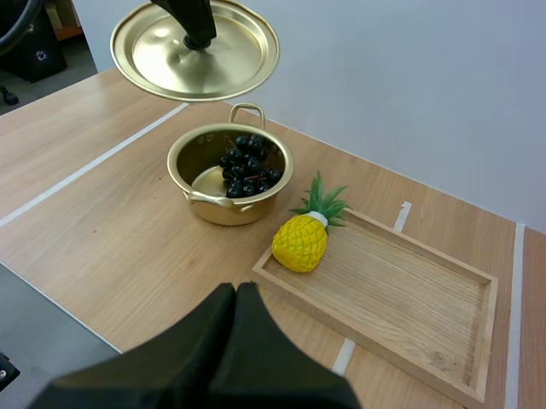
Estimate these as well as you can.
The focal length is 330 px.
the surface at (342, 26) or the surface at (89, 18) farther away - The surface at (89, 18)
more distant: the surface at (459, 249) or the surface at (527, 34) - The surface at (459, 249)
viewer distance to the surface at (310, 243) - 369 millimetres
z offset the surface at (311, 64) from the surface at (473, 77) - 100 millimetres
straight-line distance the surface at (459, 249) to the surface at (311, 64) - 353 millimetres
